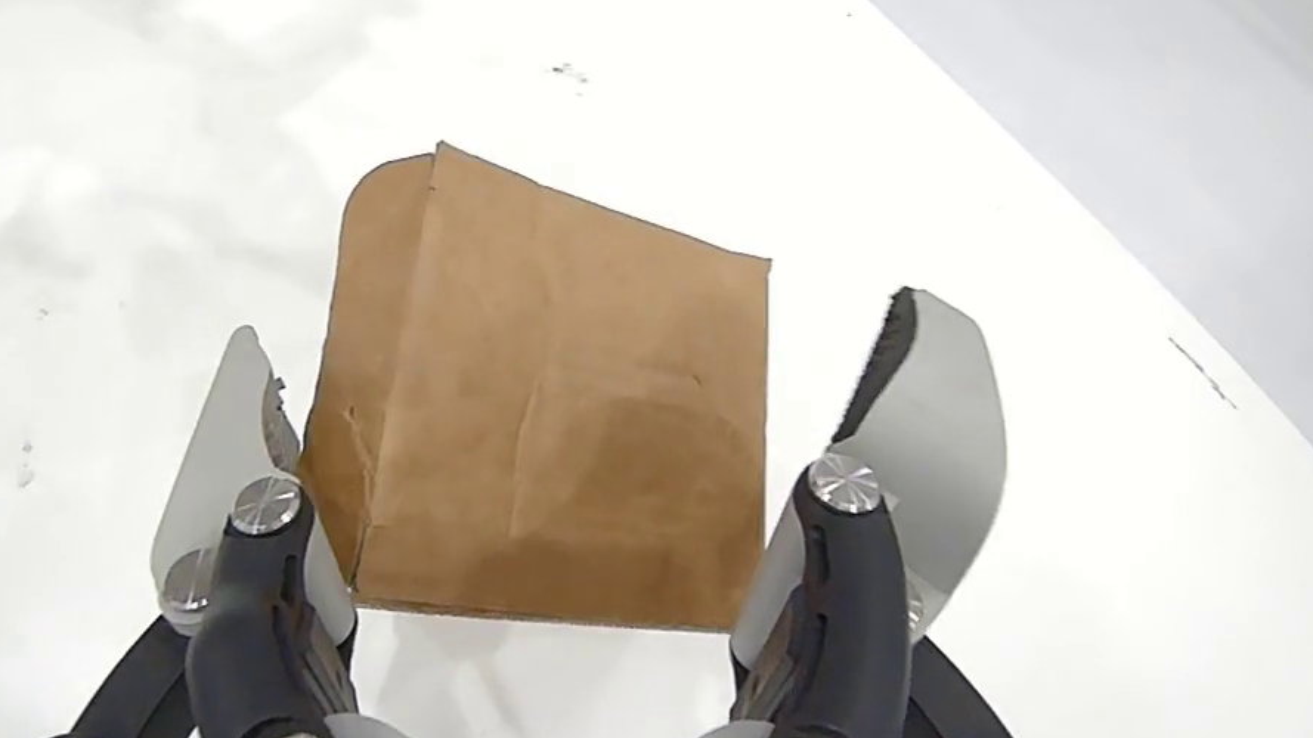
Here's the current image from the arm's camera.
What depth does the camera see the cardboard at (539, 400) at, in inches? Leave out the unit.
4.6
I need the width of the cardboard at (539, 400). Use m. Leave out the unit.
0.079
